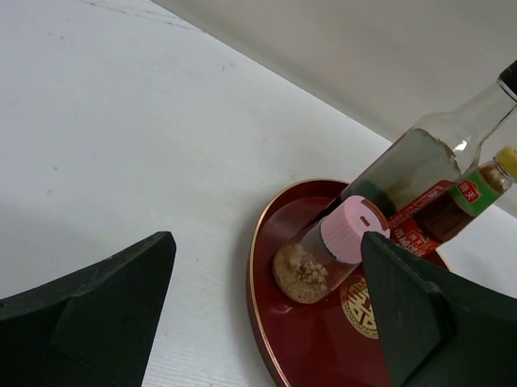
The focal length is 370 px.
The distance separating the pink-capped jar from the fingertips is 16.5 cm.
To grasp the gold emblem, the jaws have to slide right.
Right now, the labelled sauce bottle seen at (420, 166) is 21.0 cm from the gripper tips.
Along where the gripper points, the separation between its tips and the round red tray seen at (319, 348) is 2.3 cm.
Along where the gripper points, the separation between its tips and the gold emblem is 8.4 cm.
